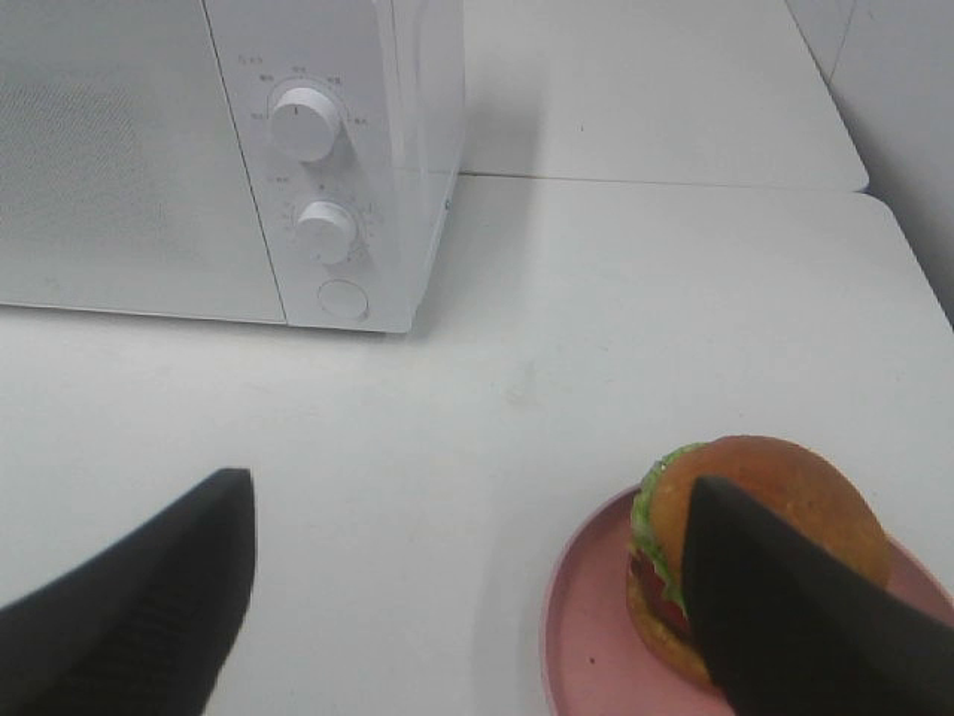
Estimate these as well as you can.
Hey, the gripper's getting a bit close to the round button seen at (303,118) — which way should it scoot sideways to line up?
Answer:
left
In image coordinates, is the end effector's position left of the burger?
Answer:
yes
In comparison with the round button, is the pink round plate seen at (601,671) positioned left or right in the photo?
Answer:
right
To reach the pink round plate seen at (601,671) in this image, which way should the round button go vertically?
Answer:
down
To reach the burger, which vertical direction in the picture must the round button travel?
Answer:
down
